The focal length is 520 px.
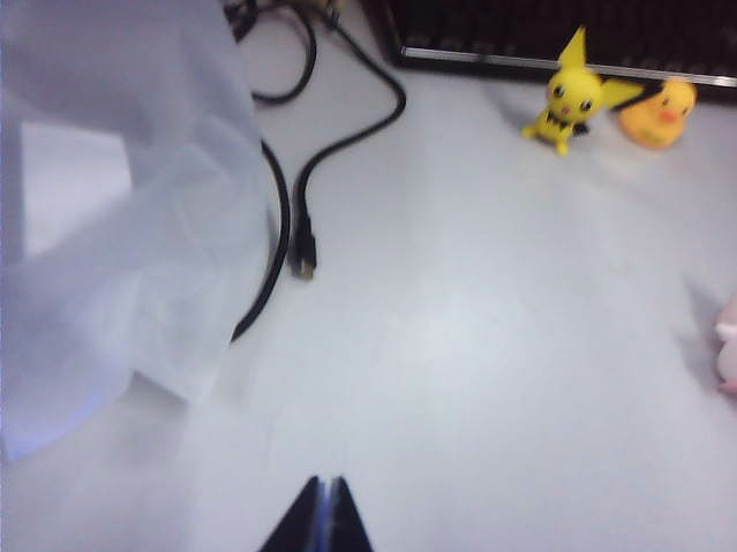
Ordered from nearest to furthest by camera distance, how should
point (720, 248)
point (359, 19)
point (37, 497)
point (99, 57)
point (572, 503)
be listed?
point (37, 497)
point (572, 503)
point (99, 57)
point (720, 248)
point (359, 19)

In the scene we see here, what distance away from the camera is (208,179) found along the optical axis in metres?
0.247

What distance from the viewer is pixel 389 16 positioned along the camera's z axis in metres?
0.349

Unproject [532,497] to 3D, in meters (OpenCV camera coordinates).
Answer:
(0.061, 0.083, 0.195)

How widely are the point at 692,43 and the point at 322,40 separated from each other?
28.4 cm

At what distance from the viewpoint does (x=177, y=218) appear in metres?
0.228

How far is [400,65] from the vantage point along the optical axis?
0.346 metres

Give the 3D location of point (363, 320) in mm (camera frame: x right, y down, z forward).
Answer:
(-2, 19, 225)

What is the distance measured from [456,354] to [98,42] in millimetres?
222

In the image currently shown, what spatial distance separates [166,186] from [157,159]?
16mm

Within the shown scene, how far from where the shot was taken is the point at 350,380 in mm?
206

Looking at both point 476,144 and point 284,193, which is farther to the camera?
point 476,144

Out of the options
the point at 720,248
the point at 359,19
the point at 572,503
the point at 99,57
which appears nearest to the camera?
the point at 572,503

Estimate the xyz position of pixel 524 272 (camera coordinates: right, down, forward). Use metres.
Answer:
(0.079, -0.002, 0.264)

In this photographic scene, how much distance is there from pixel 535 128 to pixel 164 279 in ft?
0.796

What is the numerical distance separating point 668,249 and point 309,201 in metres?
0.209

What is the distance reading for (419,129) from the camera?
1.029 ft

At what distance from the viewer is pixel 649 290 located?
0.910ft

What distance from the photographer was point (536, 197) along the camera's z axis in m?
0.302

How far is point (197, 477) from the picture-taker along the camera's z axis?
0.174 m

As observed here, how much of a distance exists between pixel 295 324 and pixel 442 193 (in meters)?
0.118

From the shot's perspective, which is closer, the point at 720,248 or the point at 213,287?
the point at 213,287
